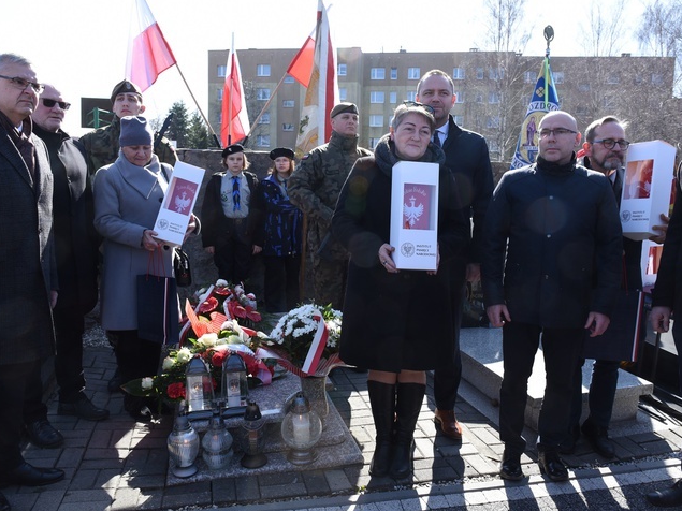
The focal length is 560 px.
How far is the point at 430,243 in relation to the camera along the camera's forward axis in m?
3.01

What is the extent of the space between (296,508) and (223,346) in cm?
137

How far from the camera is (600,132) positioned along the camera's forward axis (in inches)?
146

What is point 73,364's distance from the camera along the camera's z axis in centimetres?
416

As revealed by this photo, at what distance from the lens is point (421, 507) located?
3.06m

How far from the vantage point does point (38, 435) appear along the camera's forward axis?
3.66m

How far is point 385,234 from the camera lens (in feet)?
10.6

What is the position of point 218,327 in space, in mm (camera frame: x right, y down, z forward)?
(-979, 579, 4503)

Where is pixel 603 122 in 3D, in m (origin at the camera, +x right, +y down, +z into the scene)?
(1.76, -0.89, 3.74)

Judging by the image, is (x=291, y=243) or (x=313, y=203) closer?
(x=313, y=203)

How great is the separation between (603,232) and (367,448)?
2.03 m

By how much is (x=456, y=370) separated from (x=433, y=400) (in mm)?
873

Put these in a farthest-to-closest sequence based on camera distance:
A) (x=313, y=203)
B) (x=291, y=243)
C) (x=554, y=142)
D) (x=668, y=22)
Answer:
1. (x=668, y=22)
2. (x=291, y=243)
3. (x=313, y=203)
4. (x=554, y=142)

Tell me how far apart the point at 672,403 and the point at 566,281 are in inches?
94.2

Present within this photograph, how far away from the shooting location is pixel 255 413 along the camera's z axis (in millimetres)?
3301

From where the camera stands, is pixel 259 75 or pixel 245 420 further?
pixel 259 75

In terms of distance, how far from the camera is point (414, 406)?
132 inches

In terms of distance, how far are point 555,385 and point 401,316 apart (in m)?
1.06

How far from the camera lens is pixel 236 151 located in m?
6.57

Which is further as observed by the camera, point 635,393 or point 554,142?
point 635,393

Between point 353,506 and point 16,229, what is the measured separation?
2.32 meters

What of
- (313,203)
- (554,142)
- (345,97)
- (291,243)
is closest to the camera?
(554,142)

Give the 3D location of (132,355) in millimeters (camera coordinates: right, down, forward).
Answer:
(-1536, 740, 4159)
